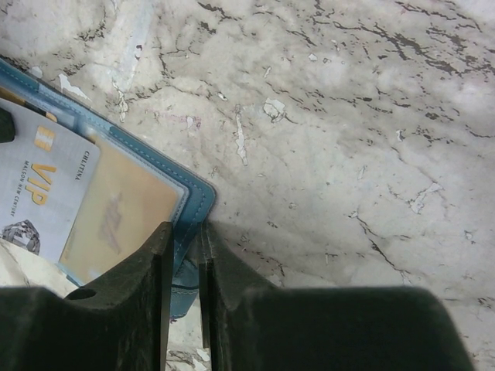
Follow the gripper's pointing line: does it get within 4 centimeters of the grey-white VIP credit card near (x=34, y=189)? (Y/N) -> N
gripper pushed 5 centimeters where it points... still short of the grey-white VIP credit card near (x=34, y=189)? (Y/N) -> N
